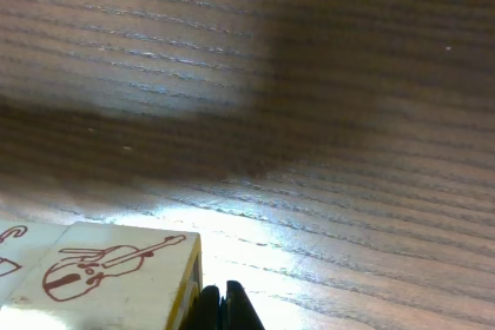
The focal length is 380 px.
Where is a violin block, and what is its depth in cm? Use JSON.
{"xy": [96, 308], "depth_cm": 7.6}
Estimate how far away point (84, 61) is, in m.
0.120
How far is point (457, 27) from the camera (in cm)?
10.2
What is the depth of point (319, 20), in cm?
10.7
